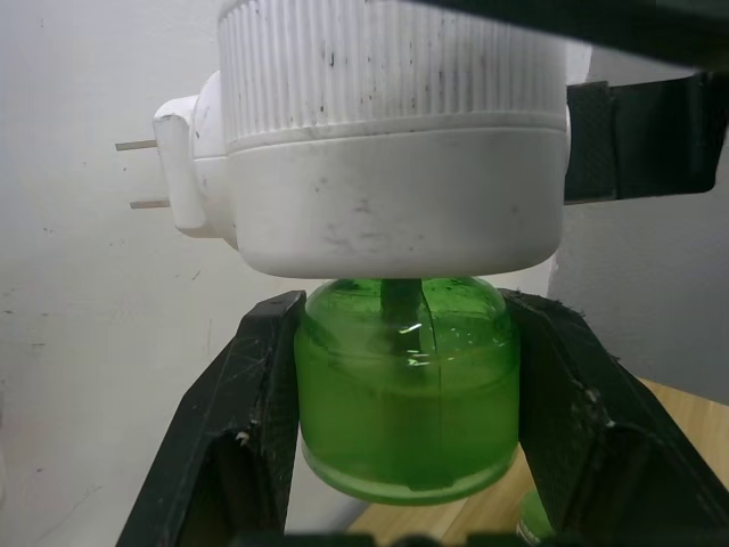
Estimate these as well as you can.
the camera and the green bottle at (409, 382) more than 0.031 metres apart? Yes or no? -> yes
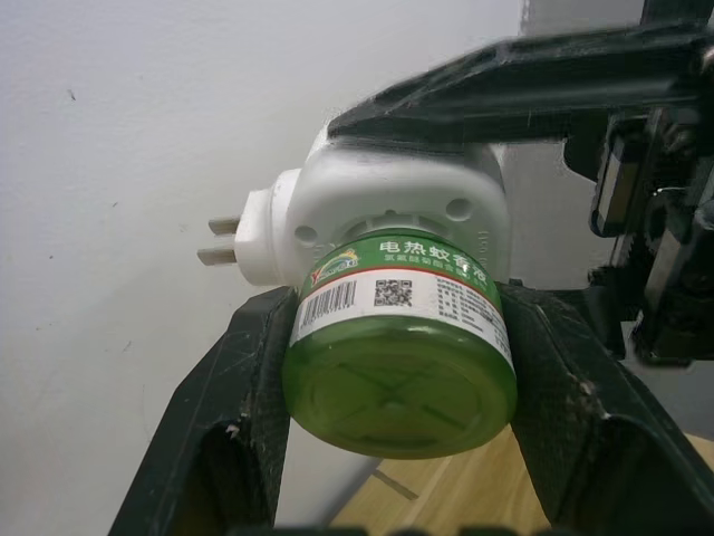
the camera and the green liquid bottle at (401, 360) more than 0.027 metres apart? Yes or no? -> yes
